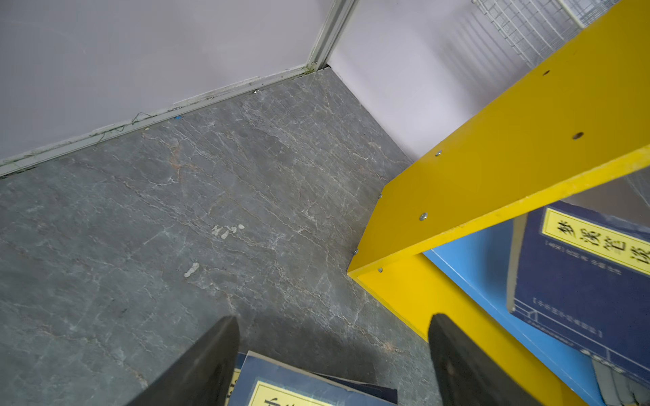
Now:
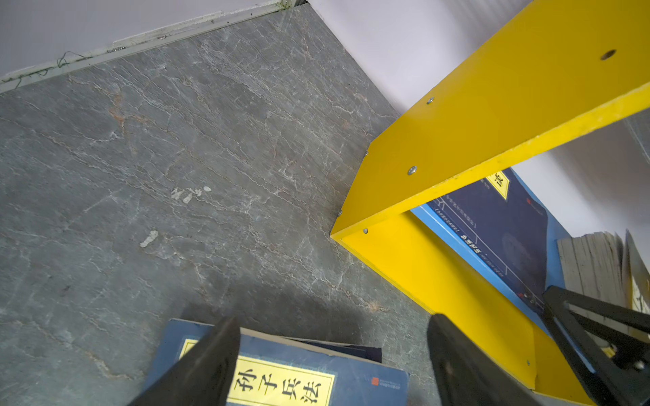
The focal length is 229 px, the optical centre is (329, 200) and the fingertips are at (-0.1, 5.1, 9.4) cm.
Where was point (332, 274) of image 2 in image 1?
[349, 311]
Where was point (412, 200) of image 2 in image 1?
[424, 244]
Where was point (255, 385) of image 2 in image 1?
out of view
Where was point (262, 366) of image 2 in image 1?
[286, 396]
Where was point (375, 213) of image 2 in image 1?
[390, 254]
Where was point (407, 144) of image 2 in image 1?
[418, 191]
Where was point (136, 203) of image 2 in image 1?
[183, 238]
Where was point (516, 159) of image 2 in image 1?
[511, 214]
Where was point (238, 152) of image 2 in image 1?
[268, 195]
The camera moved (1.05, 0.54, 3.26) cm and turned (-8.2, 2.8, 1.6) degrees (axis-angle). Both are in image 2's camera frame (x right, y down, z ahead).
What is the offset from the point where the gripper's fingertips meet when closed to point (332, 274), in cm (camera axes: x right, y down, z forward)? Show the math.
Match in image 1: (349, 311)
Lens distortion: small
Without the rotation = (349, 311) rotated by (8.2, -2.8, -1.6) degrees = (339, 272)
Parallax in x = 339 - 332 = 7 px, too small to triangulate
Estimated depth ≈ 30.1 cm
Right of the camera ≈ 0.5 cm
Down from the camera ≈ 9.2 cm
Offset = (right, down, depth) - fingertips = (0.5, 9.2, 30.1) - (-0.1, 5.1, 9.4) = (0.6, 4.1, 20.7) cm
Would closing now pinch that exact spot? no
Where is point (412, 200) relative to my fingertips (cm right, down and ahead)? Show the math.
Match in image 1: (424, 244)
Lens distortion: small
Without the rotation = (424, 244) rotated by (8.2, -2.8, -1.6) degrees = (410, 208)
Parallax in y = 208 - 200 = 8 px, too small to triangulate
Estimated depth ≈ 20.4 cm
Right of the camera = (x - centre x) · depth / focal length = (412 - 329) · 20.4 / 229 = 7.4 cm
Down from the camera = (y - centre y) · depth / focal length = (200 - 200) · 20.4 / 229 = 0.0 cm
Offset = (right, down, depth) - fingertips = (7.4, 0.0, 20.4) - (-0.1, 5.1, 9.4) = (7.5, -5.1, 11.0) cm
Would closing now pinch that exact spot? no
